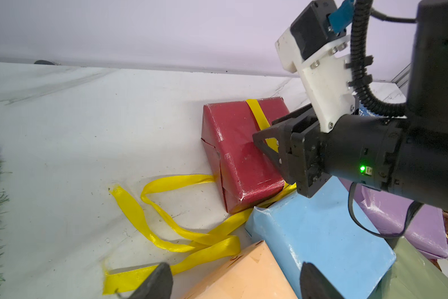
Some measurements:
**Question:** Nudging the blue box located at (308, 230) so it sits further from the image's vertical centre line means moving it which way, right or left?
**Answer:** right

**Question:** Does the left side of the frame lie nearer to the blue box located at (308, 230) than the right side does?
**Answer:** no

